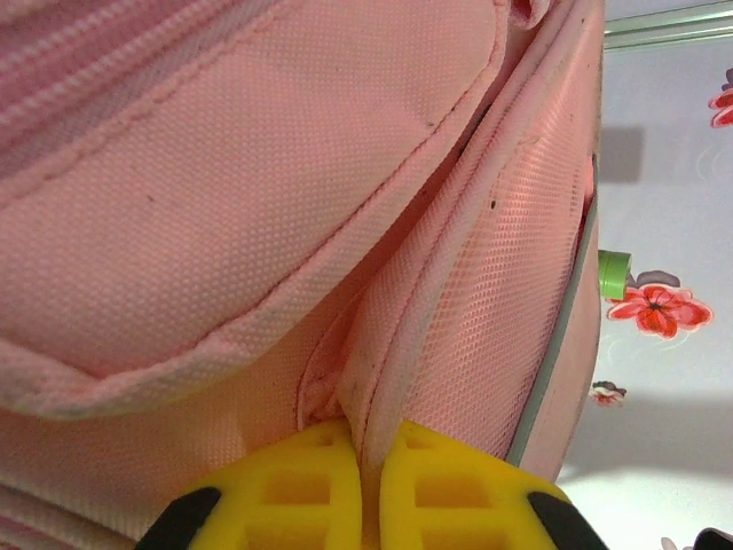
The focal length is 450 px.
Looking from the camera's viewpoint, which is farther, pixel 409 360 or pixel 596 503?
pixel 596 503

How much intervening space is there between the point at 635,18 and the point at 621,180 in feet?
0.69

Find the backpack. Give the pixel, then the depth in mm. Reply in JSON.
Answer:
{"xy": [229, 171], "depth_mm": 63}

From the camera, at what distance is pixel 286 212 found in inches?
2.62

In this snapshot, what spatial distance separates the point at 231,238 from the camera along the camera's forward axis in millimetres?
62

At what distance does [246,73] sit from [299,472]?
61 mm

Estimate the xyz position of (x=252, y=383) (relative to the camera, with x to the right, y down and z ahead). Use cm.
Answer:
(-1.9, 1.8, 7.6)

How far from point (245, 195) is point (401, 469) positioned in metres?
0.05

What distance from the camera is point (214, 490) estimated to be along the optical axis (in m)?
0.06

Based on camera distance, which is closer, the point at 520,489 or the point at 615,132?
the point at 520,489

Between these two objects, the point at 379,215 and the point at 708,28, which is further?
the point at 708,28

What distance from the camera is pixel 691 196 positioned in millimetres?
577

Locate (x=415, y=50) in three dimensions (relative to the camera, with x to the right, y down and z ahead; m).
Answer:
(0.009, -0.040, 0.081)

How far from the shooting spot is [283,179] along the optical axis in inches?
2.62

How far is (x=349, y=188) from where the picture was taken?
0.239ft

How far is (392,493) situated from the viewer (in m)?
0.06

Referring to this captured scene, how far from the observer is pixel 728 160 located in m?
0.56

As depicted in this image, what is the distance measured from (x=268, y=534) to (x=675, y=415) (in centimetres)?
68.7
